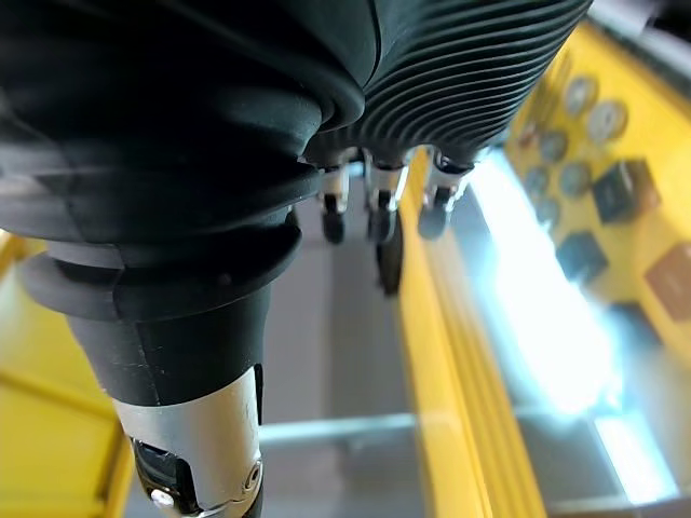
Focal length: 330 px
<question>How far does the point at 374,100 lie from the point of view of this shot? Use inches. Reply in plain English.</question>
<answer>3.7 inches from the camera.</answer>
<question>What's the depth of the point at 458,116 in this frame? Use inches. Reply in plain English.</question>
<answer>Around 4.0 inches.</answer>
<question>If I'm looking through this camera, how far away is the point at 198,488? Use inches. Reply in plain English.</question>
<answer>Depth: 3.1 inches.</answer>
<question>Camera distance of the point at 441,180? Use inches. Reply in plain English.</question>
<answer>The camera is 6.1 inches from the point at 441,180.</answer>
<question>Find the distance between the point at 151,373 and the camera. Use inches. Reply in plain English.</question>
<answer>Roughly 2.5 inches.</answer>
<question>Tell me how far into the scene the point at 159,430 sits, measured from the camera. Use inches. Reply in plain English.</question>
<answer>The camera is 2.8 inches from the point at 159,430.</answer>
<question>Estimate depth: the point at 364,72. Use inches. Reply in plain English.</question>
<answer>The depth is 2.8 inches.</answer>
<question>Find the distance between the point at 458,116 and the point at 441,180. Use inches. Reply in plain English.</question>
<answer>Roughly 2.2 inches in a straight line.</answer>
